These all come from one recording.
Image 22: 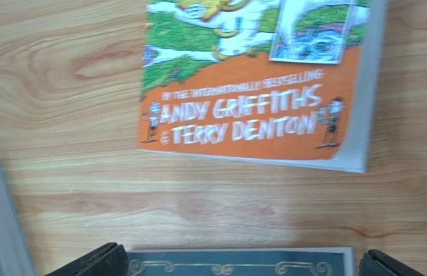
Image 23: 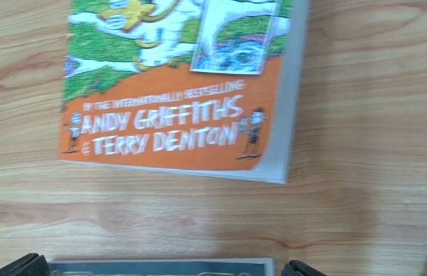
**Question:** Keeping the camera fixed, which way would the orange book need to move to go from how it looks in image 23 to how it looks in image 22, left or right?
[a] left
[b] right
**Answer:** b

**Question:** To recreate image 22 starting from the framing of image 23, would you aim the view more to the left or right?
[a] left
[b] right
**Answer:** a

